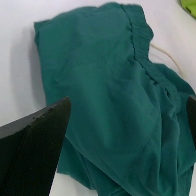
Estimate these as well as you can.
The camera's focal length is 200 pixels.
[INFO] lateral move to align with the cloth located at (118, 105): Left 0.3 inches
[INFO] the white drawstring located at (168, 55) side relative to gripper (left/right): Right
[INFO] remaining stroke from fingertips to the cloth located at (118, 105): 1.2 inches
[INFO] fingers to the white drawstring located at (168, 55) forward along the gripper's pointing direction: 10.3 inches
